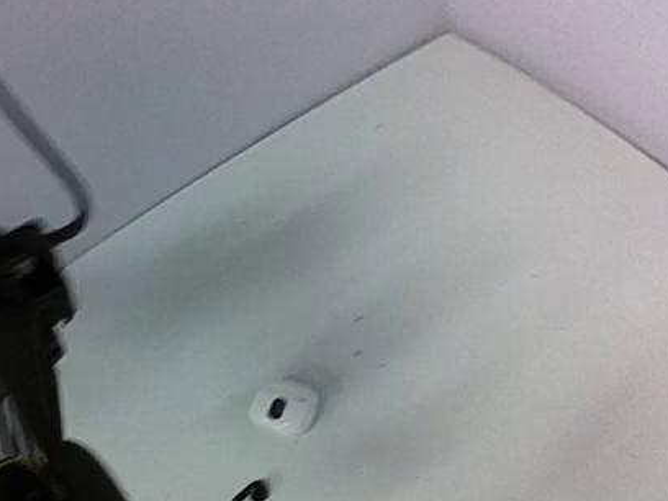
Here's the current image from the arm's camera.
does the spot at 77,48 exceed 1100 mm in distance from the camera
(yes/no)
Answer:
No
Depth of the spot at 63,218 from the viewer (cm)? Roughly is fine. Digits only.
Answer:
60
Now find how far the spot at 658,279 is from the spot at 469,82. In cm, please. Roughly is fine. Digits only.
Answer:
34
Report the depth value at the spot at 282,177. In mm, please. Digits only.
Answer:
647
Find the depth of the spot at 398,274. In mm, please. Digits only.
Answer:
534
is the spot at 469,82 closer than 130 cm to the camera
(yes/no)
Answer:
Yes
